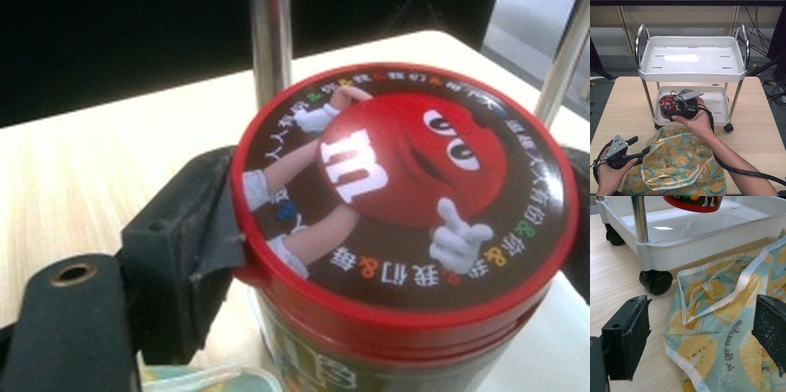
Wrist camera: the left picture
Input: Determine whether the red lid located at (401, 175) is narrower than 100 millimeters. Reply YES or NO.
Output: YES
